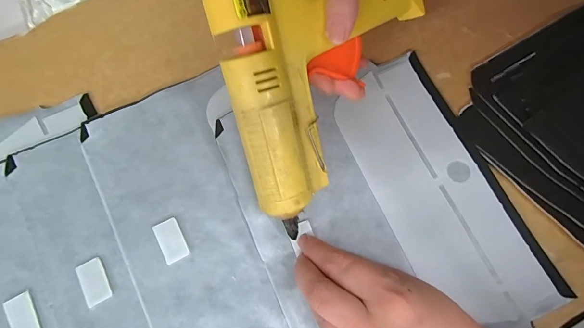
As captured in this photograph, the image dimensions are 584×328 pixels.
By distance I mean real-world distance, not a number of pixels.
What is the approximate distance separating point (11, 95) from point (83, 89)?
63 millimetres

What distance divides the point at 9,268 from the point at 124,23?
23.6 centimetres

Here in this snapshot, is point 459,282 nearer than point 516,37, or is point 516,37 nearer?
point 459,282

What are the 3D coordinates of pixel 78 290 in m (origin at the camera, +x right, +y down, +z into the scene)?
(-0.163, 0.096, 0.275)

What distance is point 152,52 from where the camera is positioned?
0.34 m

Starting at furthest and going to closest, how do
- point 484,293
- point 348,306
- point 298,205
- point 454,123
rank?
point 454,123
point 484,293
point 298,205
point 348,306

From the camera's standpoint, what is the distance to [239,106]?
223 mm

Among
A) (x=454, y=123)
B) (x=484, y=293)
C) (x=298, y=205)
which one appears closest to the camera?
(x=298, y=205)

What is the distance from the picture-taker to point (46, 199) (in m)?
0.29

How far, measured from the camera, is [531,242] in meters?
0.28

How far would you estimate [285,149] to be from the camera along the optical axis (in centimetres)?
23.1

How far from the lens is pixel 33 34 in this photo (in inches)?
13.74

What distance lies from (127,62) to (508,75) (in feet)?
1.14

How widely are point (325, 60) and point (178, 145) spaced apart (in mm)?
147

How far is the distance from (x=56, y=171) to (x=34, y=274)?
81mm

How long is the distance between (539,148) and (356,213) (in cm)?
15.7

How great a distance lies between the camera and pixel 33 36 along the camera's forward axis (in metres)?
0.35

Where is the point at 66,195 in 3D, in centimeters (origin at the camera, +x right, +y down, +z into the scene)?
(-18.4, 2.6, 29.5)

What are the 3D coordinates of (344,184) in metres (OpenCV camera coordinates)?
(0.044, 0.017, 0.300)

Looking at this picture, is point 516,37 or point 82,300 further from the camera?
point 516,37

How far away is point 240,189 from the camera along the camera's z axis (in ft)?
0.96

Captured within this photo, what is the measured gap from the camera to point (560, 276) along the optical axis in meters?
0.27

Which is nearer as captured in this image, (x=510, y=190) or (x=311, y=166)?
(x=311, y=166)
